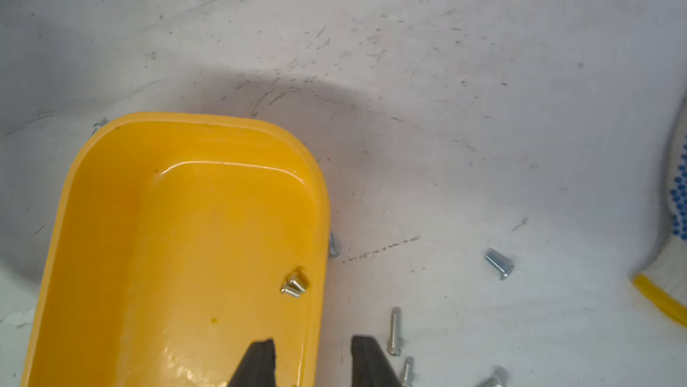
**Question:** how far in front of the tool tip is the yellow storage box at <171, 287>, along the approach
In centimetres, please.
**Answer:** About 12.7 centimetres along the axis.

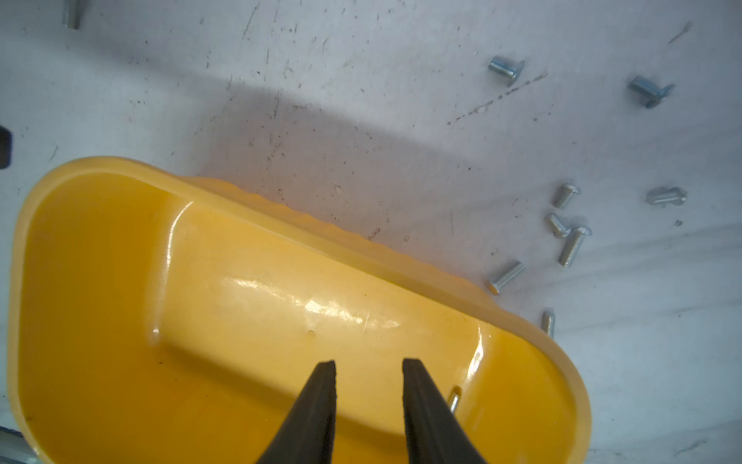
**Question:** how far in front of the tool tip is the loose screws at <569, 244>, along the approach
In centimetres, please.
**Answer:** About 7.0 centimetres along the axis.

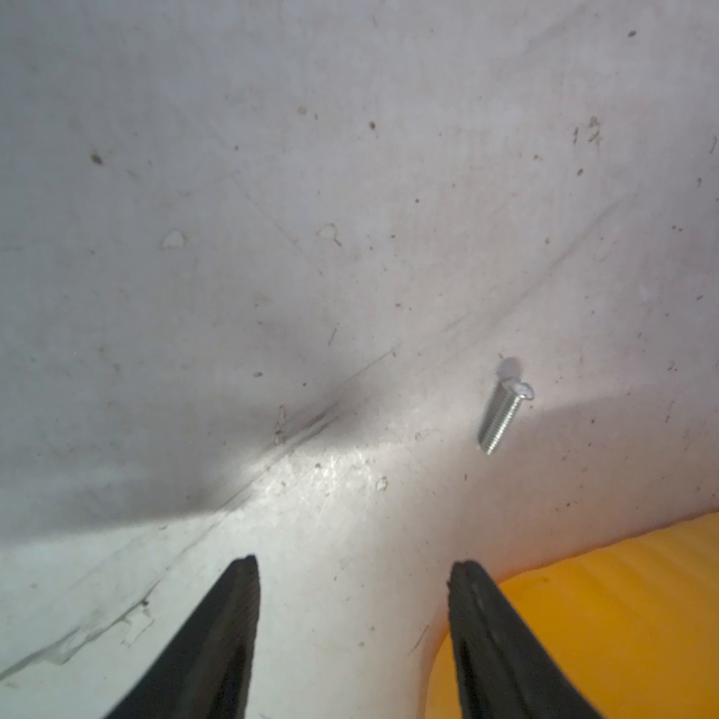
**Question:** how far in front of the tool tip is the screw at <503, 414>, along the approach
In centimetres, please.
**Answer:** About 4.1 centimetres along the axis.

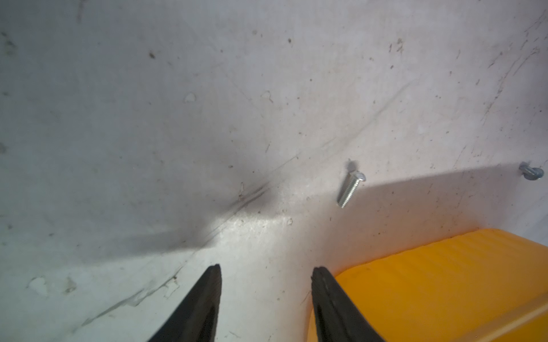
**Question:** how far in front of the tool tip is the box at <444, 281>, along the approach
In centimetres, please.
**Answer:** About 2.2 centimetres along the axis.

